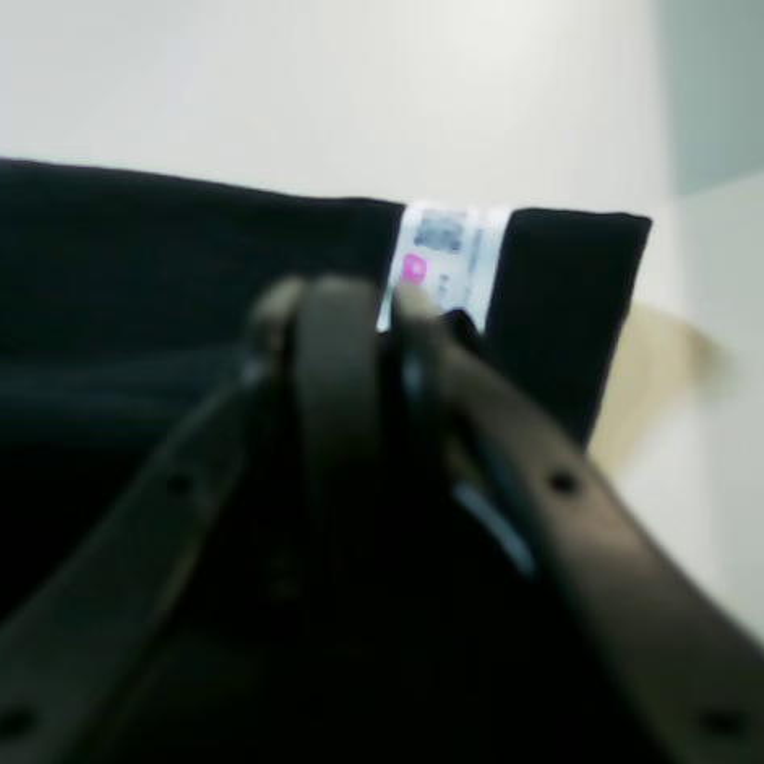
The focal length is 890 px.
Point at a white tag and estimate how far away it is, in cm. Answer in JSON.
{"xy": [450, 234], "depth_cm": 26.5}
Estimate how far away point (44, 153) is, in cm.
28.0
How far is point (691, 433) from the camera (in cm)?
27.3
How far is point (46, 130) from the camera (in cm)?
28.3
